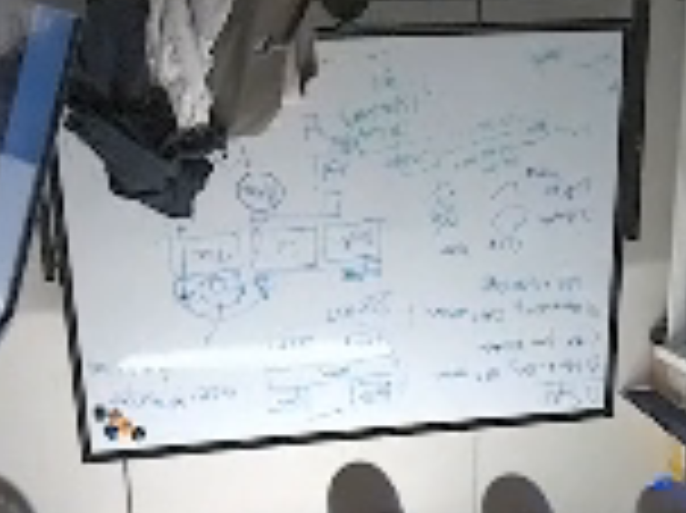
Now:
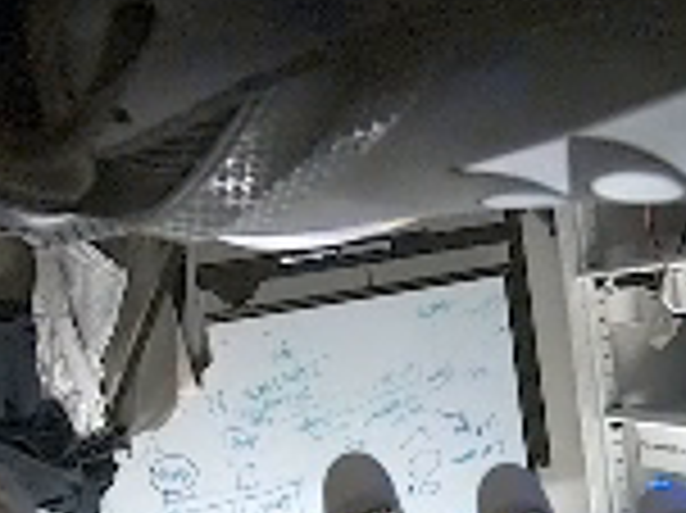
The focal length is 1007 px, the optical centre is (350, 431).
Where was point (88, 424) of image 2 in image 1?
[190, 117]
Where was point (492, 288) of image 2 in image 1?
[610, 43]
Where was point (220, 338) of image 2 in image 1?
[326, 53]
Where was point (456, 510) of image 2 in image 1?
[540, 270]
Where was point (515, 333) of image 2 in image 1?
[625, 95]
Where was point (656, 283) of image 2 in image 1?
out of view
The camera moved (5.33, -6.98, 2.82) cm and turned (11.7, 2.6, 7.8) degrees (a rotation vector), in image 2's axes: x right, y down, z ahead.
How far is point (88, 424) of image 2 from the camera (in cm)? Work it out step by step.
In image 1: (190, 117)
Lens distortion: small, but non-square pixels can throw off triangulation
Depth by eye ≈ 153.2 cm
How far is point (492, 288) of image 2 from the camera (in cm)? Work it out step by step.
In image 1: (610, 43)
Lens distortion: small, but non-square pixels can throw off triangulation
Depth by eye ≈ 213.3 cm
